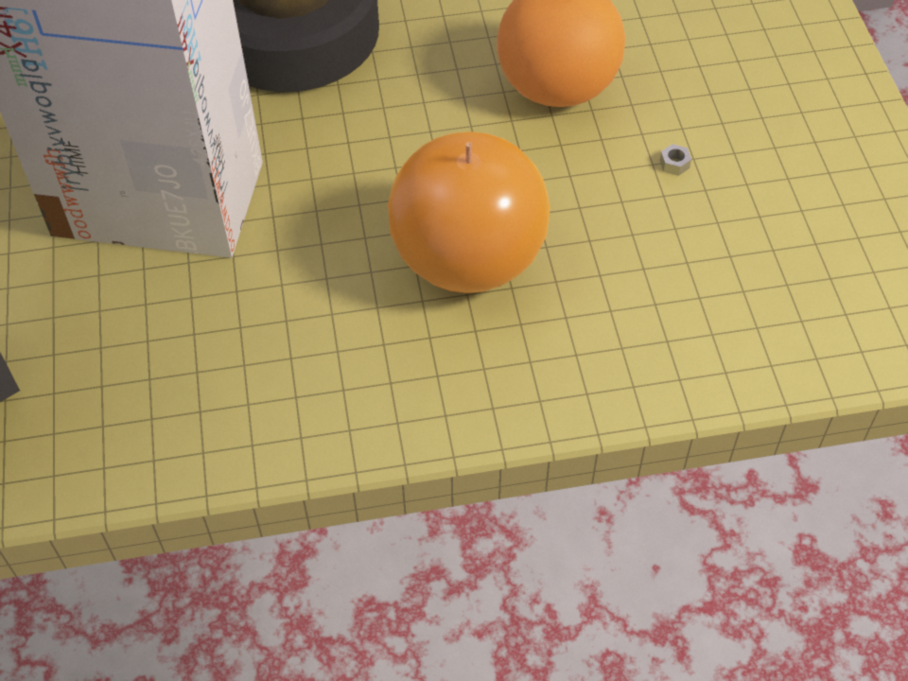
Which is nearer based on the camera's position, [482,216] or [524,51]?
[482,216]

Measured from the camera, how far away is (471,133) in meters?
0.568

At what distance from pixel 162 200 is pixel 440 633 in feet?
2.978

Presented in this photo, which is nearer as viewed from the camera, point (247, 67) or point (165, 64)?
point (165, 64)

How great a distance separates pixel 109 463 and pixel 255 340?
8.2 cm

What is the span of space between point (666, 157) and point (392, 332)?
16.0cm

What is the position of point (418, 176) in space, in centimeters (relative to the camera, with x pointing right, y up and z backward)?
(-1.5, 6.9, -55.5)

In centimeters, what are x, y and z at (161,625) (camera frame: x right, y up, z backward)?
(-31.1, -30.2, -140.8)

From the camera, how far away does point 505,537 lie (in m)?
1.463

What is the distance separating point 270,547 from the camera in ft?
4.788

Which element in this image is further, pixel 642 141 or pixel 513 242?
pixel 642 141

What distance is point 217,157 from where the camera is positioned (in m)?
0.563

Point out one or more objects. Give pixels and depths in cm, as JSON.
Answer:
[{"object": "nut", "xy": [675, 154], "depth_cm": 63.6}]

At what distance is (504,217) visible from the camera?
1.795ft

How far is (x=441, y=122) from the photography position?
65.4cm

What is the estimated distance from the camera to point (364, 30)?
65.9 centimetres

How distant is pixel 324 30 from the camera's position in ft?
2.105

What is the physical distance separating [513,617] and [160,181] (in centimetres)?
93.6
